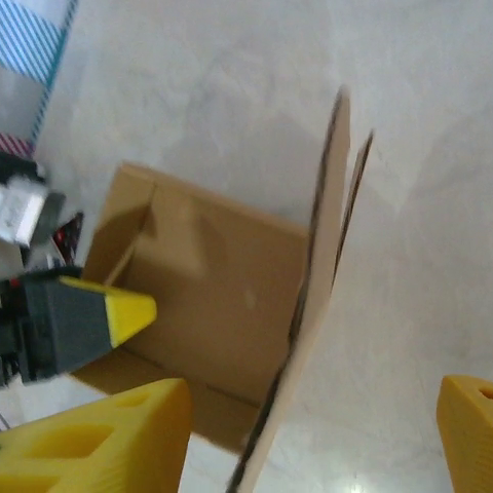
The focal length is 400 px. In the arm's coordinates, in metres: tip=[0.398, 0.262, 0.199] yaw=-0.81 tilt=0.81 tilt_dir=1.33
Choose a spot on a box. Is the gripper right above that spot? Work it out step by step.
Box: at (239, 279)
Spot straight below the gripper: (457, 353)
Error right in the image ≈ -0.150 m
Error up in the image ≈ 0.053 m
Image right, in the arm's axes = (cos(yaw), sin(yaw)) = (cos(-0.81), sin(-0.81)) = (0.689, -0.724)
Image up, in the arm's axes = (-sin(yaw), cos(yaw)) = (0.724, 0.689)
Move = error right · image right + error up · image up = -0.150 · (0.689, -0.724) + 0.053 · (0.724, 0.689) = (-0.065, 0.145) m
New position = tip + move = (0.398, 0.262) + (-0.065, 0.145) = (0.333, 0.407) m
Length of the move = √((-0.065)² + 0.145²) = 0.159 m
Lined up (within 0.02 m)? 0.159 ≥ 0.02, so no
